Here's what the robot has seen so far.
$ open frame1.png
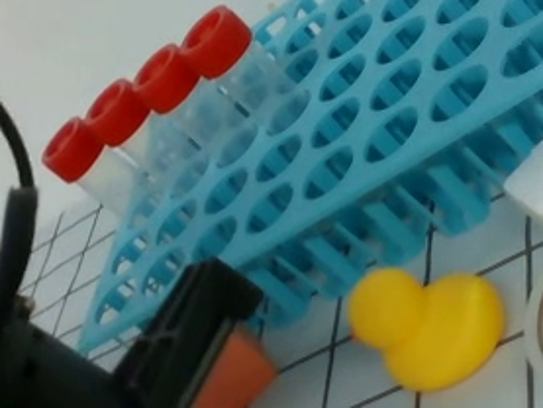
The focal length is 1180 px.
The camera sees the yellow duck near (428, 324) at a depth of 16.0 inches.
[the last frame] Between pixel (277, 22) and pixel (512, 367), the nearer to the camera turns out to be pixel (512, 367).
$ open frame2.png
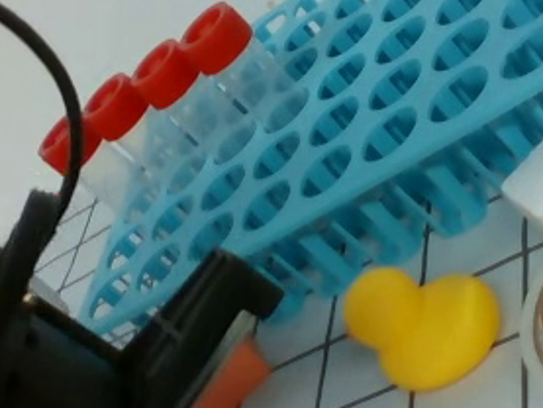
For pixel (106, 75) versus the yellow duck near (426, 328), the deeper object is pixel (106, 75).
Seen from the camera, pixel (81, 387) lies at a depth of 11.9 inches.
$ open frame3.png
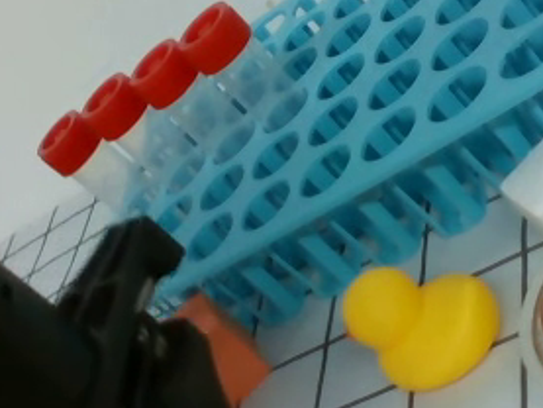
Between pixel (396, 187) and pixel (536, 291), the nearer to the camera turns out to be pixel (536, 291).
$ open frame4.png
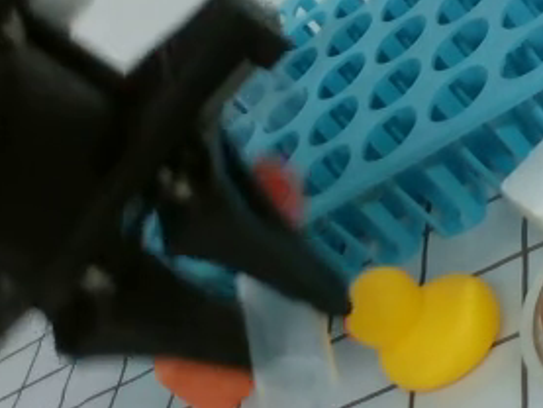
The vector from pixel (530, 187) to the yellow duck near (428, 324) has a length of 2.3 inches.
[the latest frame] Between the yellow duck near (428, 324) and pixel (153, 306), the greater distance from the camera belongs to the yellow duck near (428, 324).
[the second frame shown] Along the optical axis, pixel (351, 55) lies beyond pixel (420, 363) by 4.4 inches.
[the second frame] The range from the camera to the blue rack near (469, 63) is 17.4 inches.
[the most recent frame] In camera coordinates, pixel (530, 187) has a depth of 16.1 inches.
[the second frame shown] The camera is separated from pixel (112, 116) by 21.8 inches.
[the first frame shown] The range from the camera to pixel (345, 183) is 18.0 inches.
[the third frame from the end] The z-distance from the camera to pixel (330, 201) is 17.9 inches.
